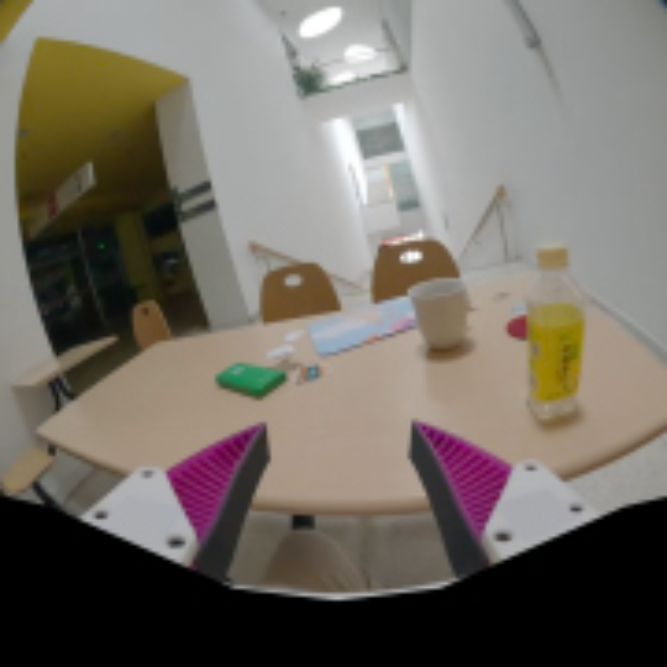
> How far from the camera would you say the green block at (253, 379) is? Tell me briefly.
I'd say 53 centimetres.
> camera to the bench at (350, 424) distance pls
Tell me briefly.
The bench at (350, 424) sits about 39 centimetres away.
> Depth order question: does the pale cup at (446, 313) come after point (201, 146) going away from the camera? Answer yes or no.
No.
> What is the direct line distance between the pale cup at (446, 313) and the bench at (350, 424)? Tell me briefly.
Roughly 21 centimetres in a straight line.
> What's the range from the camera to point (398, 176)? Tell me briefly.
Looks like 615 centimetres.
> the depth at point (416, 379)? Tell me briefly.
The depth is 44 centimetres.
